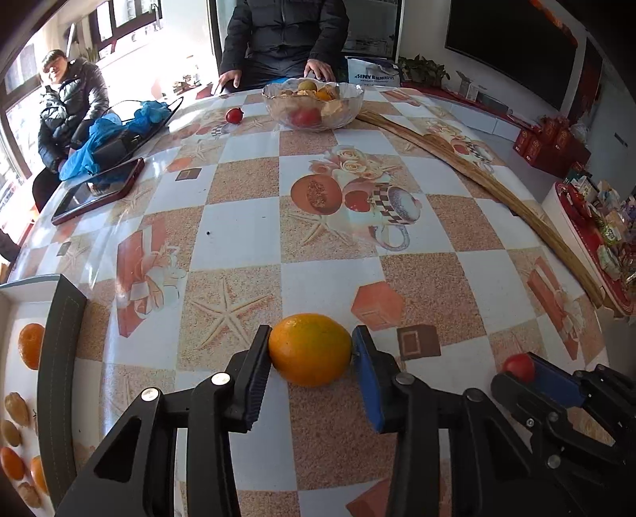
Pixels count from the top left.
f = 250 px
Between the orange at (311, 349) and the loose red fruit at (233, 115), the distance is 31.0 cm.
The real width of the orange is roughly 3.7 cm.
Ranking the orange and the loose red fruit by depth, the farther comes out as the loose red fruit.
